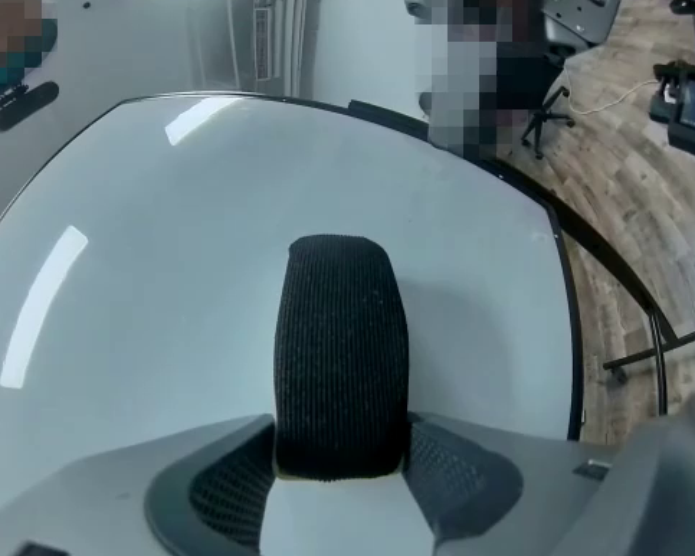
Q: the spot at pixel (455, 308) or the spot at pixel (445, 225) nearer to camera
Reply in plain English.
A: Closer: the spot at pixel (455, 308)
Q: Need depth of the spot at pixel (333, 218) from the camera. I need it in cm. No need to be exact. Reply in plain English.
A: The depth is 16 cm.
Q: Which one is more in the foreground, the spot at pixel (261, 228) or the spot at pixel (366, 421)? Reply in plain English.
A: It looks like the spot at pixel (366, 421) is nearer.
